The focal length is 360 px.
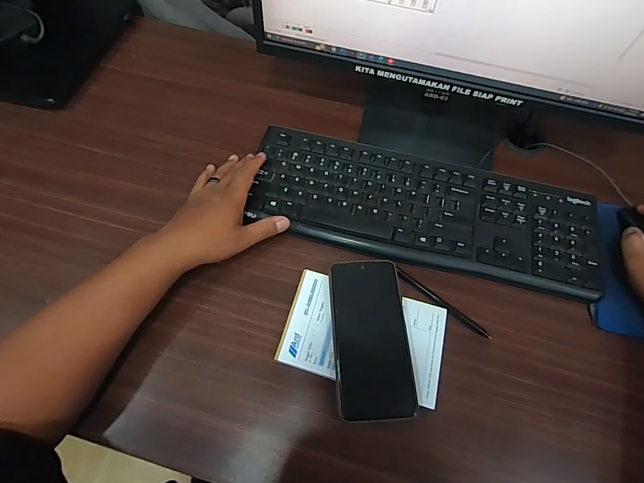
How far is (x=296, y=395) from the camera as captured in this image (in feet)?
1.192

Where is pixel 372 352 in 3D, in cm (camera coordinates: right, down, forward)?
(5.2, 11.5, 37.4)

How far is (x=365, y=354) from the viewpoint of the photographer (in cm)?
37.2

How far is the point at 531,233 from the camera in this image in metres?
0.436

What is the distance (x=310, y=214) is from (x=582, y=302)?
1.096ft

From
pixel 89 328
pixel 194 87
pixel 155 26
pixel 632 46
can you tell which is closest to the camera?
pixel 89 328

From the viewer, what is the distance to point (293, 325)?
0.388 metres

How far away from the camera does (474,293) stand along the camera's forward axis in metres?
0.412

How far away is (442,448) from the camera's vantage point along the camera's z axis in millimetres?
352

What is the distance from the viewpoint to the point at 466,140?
50.4 centimetres

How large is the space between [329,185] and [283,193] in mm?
59

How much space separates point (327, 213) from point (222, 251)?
5.25 inches

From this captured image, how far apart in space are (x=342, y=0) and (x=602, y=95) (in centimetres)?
31.9

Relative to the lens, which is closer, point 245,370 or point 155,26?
point 245,370

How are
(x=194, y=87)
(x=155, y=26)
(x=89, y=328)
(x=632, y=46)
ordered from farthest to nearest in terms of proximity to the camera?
(x=155, y=26)
(x=194, y=87)
(x=632, y=46)
(x=89, y=328)

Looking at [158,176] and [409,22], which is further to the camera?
[158,176]

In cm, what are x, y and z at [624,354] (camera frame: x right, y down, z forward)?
(33.3, 12.4, 39.6)

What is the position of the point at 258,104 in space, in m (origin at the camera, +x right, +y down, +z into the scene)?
(-0.097, -0.209, 0.546)

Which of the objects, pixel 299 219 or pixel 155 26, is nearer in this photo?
pixel 299 219

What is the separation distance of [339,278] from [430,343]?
120 mm

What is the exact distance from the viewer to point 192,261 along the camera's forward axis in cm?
37.6

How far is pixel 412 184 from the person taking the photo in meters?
0.460

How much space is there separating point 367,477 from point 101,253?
38.2cm
